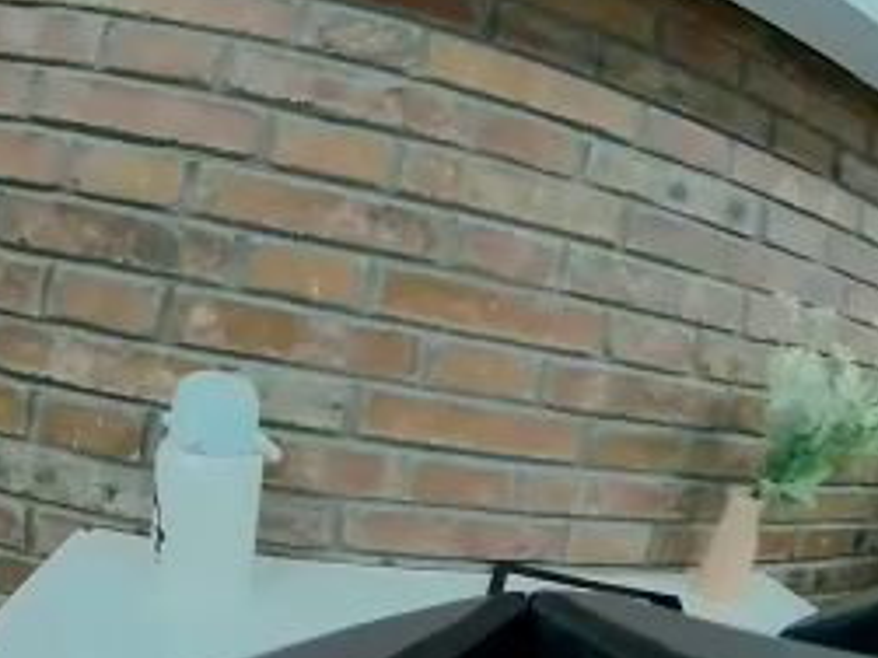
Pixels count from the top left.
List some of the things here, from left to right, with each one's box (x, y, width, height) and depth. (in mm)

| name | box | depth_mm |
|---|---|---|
| white bottle | [154, 371, 126, 231] | 349 |
| flower vase | [696, 490, 67, 116] | 550 |

